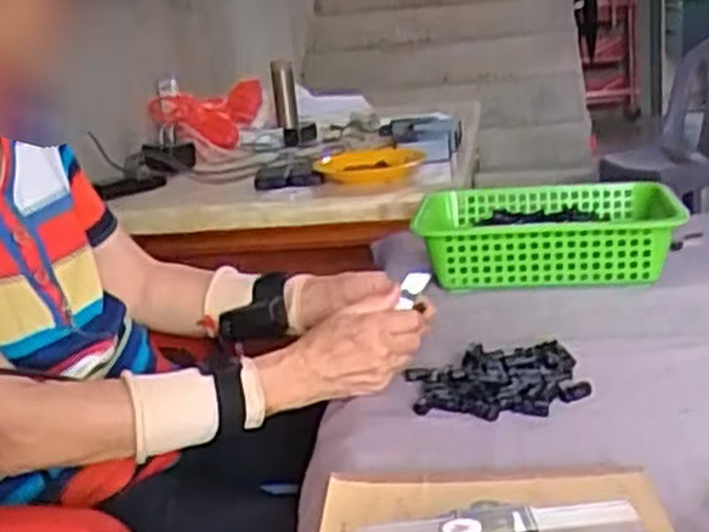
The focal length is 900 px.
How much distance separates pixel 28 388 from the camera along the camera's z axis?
67.5 cm

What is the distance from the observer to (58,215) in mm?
864

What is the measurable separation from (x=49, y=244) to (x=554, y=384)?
19.16 inches

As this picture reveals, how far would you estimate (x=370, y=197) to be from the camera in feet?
5.91

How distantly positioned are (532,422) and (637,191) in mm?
500

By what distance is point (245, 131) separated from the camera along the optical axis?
2758 mm

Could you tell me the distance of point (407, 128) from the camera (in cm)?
232.0

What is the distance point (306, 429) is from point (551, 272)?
37.4 cm

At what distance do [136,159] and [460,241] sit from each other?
5.027 feet

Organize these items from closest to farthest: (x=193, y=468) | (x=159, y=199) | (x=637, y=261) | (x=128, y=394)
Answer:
(x=128, y=394) → (x=193, y=468) → (x=637, y=261) → (x=159, y=199)

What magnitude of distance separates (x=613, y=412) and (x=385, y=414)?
0.595 feet

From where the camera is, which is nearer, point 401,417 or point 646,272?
point 401,417

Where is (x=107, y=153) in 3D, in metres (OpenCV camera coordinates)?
(-0.652, -0.296, 2.402)

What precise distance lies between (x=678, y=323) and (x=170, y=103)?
208.2cm

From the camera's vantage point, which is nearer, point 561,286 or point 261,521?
point 261,521

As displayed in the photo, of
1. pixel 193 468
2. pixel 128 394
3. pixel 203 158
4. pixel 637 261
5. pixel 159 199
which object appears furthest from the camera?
pixel 203 158

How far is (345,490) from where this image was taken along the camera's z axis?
59.7cm

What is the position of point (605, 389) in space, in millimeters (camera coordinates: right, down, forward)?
(209, 103, 746)

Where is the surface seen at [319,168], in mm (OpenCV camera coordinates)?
(-75, -212, 1957)

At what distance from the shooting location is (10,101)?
2.411ft

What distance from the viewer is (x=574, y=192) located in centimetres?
113.3

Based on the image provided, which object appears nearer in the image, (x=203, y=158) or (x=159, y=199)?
(x=159, y=199)

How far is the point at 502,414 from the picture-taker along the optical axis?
718 mm
